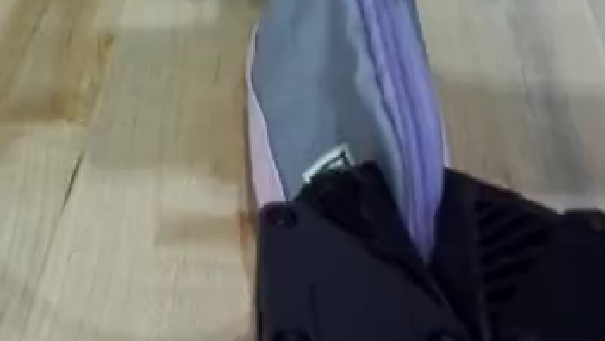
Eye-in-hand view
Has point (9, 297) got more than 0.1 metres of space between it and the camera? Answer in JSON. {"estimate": true}
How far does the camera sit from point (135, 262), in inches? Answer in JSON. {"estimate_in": 10.7}
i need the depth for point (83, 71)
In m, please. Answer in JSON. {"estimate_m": 0.331}
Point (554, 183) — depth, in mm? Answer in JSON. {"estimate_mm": 318}
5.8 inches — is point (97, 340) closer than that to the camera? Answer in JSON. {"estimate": false}
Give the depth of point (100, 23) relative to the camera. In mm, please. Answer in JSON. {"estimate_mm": 353}
